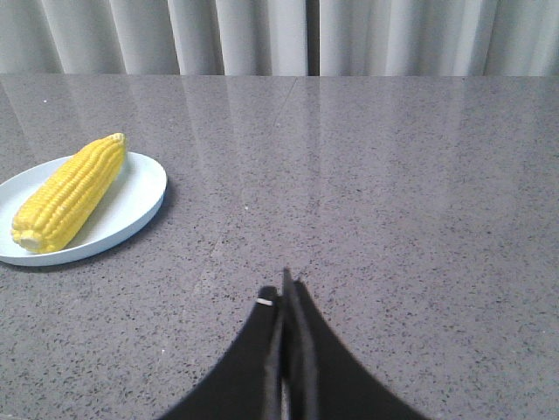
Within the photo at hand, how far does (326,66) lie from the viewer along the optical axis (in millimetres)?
749

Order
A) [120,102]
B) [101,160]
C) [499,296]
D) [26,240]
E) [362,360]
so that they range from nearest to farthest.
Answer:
[362,360] < [499,296] < [26,240] < [101,160] < [120,102]

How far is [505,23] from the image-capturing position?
2.228 feet

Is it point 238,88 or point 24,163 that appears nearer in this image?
point 24,163

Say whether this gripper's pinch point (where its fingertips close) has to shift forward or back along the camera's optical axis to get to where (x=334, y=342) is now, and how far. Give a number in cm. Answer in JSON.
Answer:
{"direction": "back", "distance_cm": 3.3}

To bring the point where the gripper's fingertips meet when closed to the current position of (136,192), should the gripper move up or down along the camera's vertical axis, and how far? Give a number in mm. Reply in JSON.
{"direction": "up", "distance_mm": 40}

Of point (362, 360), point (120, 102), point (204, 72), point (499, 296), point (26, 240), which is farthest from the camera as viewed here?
point (204, 72)

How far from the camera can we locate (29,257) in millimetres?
356

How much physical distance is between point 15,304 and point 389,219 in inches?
12.65

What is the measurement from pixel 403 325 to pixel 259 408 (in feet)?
0.85

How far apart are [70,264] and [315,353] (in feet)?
1.15

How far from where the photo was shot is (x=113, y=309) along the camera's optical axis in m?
0.33

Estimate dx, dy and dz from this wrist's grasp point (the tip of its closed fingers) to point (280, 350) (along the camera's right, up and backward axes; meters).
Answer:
(-0.002, 0.002, 0.032)

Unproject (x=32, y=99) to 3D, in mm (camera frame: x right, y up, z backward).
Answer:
(-414, 170, -735)

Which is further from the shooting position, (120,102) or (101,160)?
(120,102)

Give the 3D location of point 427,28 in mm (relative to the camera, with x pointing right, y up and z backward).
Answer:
(243, 276, -699)

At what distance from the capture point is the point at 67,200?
38.3 cm

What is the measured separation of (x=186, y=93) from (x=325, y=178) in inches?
14.03

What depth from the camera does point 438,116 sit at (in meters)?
0.58

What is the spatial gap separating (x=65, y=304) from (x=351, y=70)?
0.60m

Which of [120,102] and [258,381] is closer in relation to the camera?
[258,381]

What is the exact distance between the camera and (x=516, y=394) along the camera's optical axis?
25.5cm

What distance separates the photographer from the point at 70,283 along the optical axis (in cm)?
35.6

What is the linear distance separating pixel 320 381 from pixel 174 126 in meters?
0.58

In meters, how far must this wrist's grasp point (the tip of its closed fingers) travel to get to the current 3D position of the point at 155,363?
0.20

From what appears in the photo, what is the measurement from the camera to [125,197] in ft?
1.49

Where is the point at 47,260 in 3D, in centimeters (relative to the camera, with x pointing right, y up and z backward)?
(-19.1, -5.0, -36.1)
